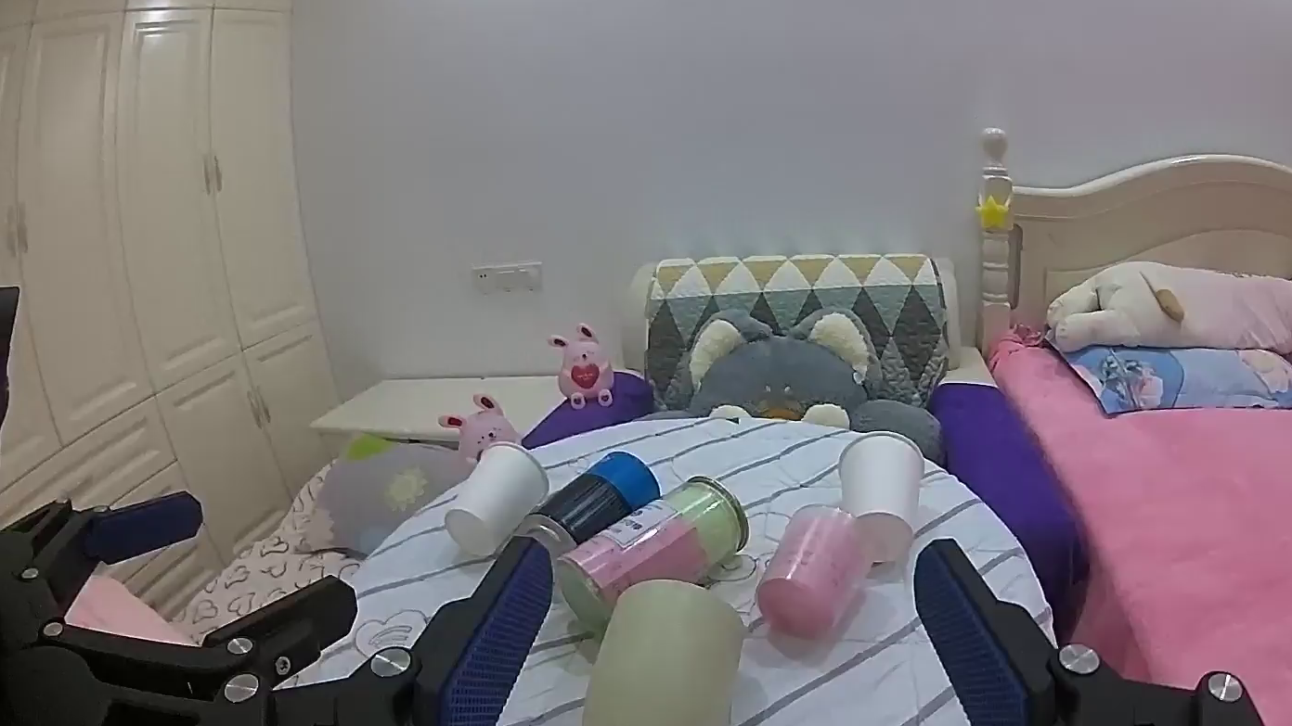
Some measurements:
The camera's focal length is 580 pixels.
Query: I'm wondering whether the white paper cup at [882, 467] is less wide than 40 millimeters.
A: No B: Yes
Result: A
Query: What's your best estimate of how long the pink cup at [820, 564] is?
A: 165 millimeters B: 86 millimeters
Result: B
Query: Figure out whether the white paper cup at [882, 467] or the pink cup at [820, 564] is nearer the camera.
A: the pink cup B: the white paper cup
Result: A
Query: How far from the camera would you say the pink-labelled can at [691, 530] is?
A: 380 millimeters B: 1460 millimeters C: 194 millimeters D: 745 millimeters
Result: A
